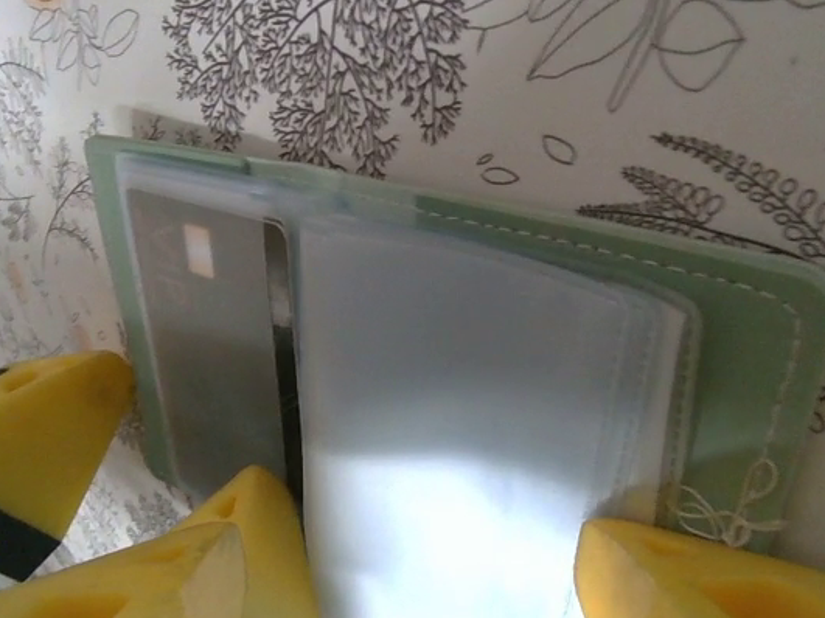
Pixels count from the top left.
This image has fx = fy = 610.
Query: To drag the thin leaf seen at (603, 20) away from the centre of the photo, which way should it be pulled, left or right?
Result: Right.
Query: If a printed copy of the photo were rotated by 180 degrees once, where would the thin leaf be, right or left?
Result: Left.
